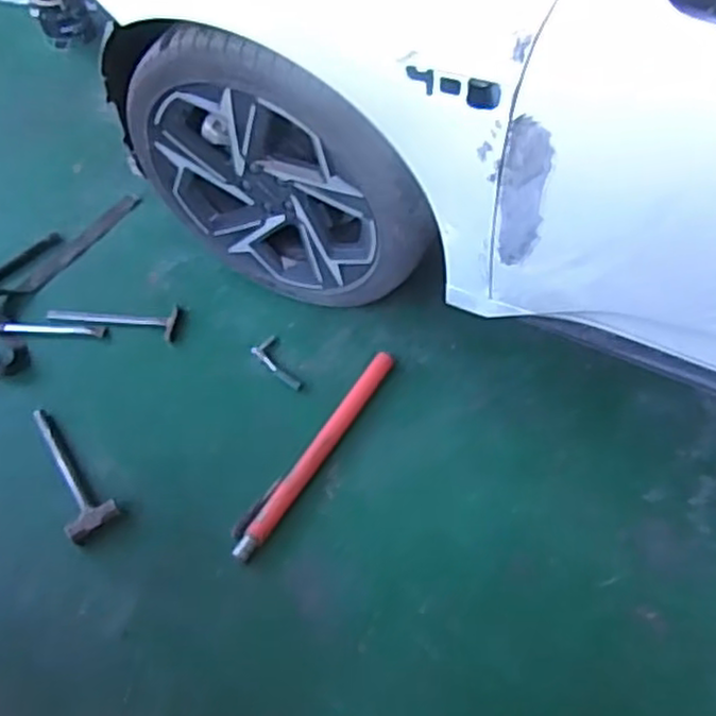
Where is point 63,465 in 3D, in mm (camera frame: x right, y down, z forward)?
(-619, 227, 1565)

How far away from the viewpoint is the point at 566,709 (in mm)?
1336

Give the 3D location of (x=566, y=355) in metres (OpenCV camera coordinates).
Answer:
(0.472, -0.006, 1.683)

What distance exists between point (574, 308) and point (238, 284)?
0.821 metres

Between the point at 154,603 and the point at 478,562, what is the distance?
24.63 inches

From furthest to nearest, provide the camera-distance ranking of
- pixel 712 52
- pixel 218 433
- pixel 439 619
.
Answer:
pixel 218 433, pixel 439 619, pixel 712 52

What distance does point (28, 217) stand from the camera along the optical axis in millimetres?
2007

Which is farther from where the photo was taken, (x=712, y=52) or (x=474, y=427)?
(x=474, y=427)

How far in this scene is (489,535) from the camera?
1.480m

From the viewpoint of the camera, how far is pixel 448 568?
144.9cm

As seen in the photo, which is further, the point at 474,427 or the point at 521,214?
the point at 474,427

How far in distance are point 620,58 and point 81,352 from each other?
4.162ft

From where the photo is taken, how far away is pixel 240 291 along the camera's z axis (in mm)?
1814

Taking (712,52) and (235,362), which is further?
(235,362)

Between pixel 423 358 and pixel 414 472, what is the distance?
0.274 m

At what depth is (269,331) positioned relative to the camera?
68.28 inches

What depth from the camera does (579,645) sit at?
1.393m

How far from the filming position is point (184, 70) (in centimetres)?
139.1

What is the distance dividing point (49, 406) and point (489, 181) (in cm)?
108.0

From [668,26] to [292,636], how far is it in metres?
1.221

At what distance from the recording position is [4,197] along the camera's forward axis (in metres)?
2.067

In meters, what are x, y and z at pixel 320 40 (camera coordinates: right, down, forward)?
(-0.060, -0.506, 1.187)

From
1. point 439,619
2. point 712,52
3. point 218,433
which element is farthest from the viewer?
point 218,433
